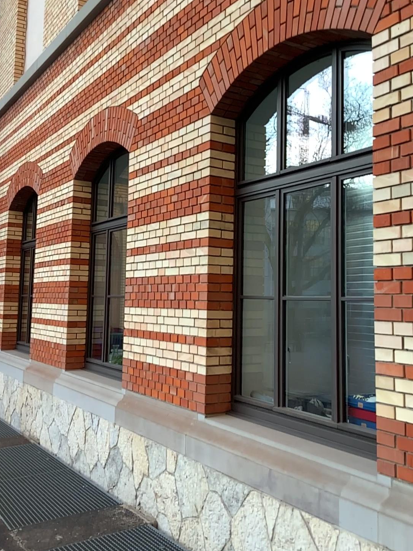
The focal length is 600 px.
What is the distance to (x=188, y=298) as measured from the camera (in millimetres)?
4905

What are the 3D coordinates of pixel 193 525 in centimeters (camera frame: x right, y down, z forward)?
(-9, 181, 449)

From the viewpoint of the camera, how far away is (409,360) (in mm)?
2986

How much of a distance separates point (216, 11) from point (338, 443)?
335cm

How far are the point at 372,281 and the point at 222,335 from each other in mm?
1775

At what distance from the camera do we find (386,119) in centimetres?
313

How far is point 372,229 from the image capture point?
10.4 ft

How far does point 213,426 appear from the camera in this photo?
444cm

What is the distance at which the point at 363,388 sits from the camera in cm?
385

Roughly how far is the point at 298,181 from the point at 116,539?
2.89 m

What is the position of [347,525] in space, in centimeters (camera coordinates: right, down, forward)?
(72, 128, 317)

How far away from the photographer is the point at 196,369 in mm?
4815

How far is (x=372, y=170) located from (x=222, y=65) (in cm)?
191

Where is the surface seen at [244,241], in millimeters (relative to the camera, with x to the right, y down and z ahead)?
(314, -281, 4921)

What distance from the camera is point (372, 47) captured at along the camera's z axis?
3.32m

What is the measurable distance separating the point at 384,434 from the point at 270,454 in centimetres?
89

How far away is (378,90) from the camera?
10.5ft
